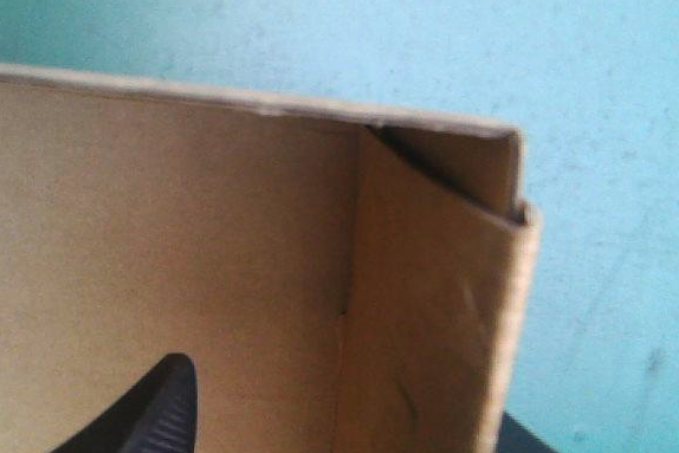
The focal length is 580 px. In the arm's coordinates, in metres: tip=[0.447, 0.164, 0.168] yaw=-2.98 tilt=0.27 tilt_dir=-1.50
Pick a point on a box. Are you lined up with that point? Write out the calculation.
Box: at (332, 252)
Where the gripper would land: (296, 319)
Offset right in the image ≈ 0.011 m
Offset up in the image ≈ 0.024 m
Image right, in the arm's axes = (cos(yaw), sin(yaw)) = (cos(-2.98), sin(-2.98)) = (-0.987, -0.161)
Image up, in the arm's axes = (-sin(yaw), cos(yaw)) = (0.161, -0.987)
Move = offset right * image right + offset up * image up = 0.011 * (-0.987, -0.161) + 0.024 * (0.161, -0.987) = (-0.007, -0.025) m
New position = tip + move = (0.447, 0.164) + (-0.007, -0.025) = (0.440, 0.139) m
Distance to move = sqrt((-0.007)^2 + (-0.025)^2) = 0.026 m
Lined up (within 0.02 m)? 0.026 >= 0.02, so no
